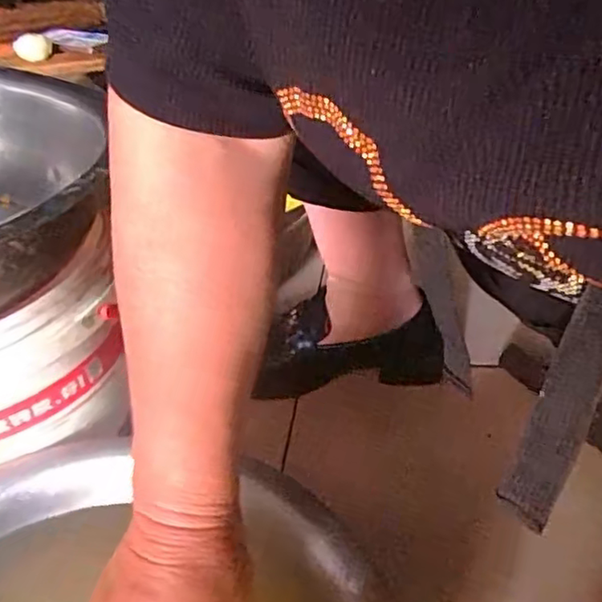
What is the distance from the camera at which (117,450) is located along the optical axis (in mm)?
489

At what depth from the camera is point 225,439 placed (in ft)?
1.014

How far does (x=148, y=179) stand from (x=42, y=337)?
0.206 meters

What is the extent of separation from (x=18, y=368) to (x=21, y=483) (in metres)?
0.098

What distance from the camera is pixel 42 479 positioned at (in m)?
0.475

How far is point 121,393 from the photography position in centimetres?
52.5

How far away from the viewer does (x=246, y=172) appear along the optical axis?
29.1 centimetres

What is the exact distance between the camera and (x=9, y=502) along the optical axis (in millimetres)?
468

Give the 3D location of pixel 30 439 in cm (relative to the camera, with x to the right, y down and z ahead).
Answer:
(-20.2, 10.1, 47.2)

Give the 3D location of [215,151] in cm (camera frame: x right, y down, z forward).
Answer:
(-3.9, -7.1, 28.3)

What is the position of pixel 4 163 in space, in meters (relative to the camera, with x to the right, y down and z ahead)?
(-0.279, -0.133, 0.580)

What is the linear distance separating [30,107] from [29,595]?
0.415 m

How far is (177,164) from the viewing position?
0.908 ft

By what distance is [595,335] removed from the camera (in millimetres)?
228

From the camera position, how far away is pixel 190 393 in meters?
0.302
